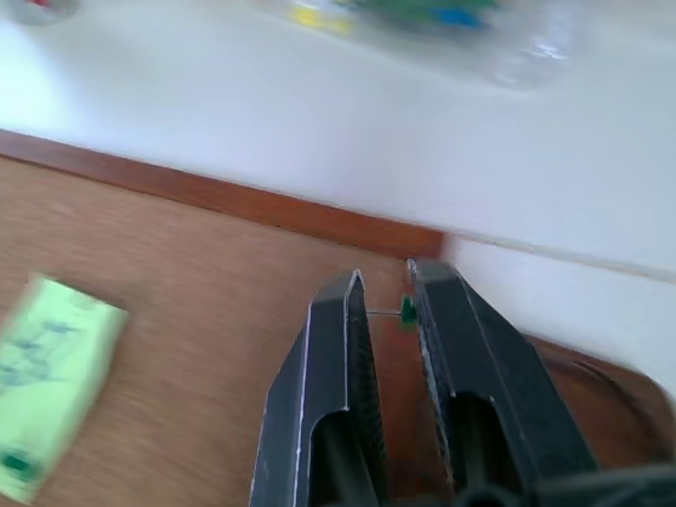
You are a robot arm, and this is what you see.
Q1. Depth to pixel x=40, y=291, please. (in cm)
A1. Its depth is about 19.7 centimeters.

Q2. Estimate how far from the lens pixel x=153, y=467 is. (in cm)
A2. Its depth is about 15.7 centimeters.

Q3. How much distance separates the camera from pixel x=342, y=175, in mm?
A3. Roughly 238 millimeters from the viewpoint.

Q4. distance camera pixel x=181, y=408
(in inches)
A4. 6.6 inches from the camera.

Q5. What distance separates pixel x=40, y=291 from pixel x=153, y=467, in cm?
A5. My estimate is 9.3 centimeters.

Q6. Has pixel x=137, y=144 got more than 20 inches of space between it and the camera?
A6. no

